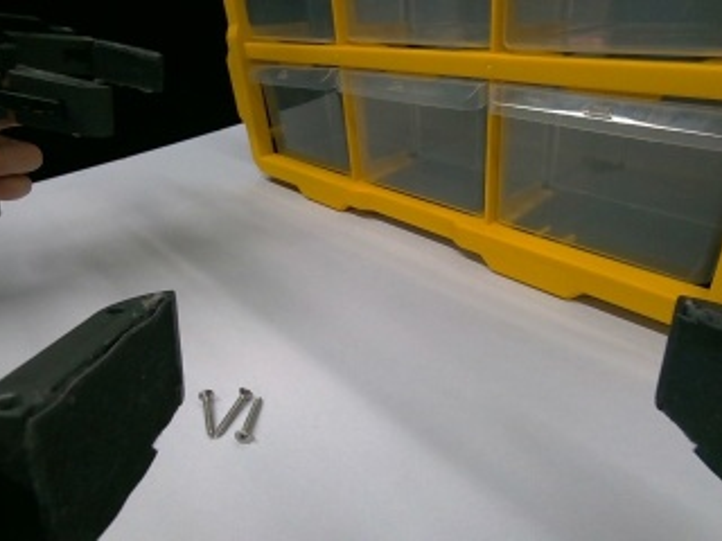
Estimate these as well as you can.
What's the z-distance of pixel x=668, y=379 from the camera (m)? 0.086 meters.
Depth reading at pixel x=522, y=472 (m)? 0.177 meters.
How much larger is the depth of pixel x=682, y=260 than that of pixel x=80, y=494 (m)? 0.156 meters.
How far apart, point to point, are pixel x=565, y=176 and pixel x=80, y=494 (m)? 0.243 meters.
